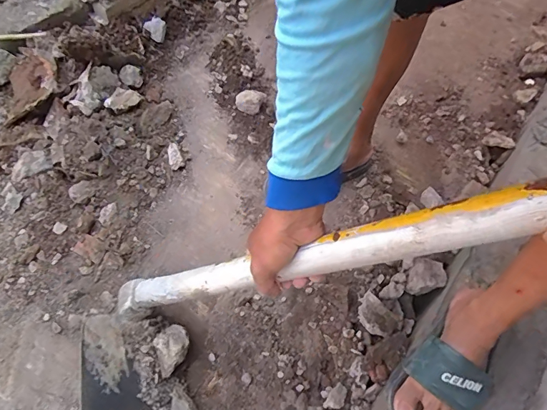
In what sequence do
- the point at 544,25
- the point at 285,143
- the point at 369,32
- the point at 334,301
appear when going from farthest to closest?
the point at 544,25 > the point at 334,301 > the point at 285,143 > the point at 369,32

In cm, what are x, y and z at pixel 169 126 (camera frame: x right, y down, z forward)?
(-25.1, -18.9, 94.6)

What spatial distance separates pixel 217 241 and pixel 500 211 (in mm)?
576

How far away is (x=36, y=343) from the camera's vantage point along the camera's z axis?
0.67 m

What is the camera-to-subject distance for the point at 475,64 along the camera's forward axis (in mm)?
1216

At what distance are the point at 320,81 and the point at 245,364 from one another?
0.52m

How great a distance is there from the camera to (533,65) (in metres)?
1.22

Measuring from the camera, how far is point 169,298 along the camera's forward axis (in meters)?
0.58

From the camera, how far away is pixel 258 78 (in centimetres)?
106.1

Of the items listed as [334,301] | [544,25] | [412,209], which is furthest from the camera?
[544,25]

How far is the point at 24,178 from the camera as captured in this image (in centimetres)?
81.5

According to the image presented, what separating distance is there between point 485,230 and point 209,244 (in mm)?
567

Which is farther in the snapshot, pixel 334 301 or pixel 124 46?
pixel 124 46

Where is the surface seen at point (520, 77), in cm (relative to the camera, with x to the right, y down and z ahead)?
(71.7, -37.3, 121.6)

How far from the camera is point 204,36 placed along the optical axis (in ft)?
3.82

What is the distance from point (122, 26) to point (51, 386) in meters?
0.89

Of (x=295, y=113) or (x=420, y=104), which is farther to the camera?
(x=420, y=104)

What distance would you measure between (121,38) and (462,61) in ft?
3.19

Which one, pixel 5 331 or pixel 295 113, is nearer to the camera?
pixel 295 113

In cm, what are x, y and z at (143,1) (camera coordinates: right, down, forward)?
(-38.4, -60.0, 114.8)

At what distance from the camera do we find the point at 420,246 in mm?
366

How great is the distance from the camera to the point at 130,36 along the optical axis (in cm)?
104.4

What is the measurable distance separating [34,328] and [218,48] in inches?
32.69
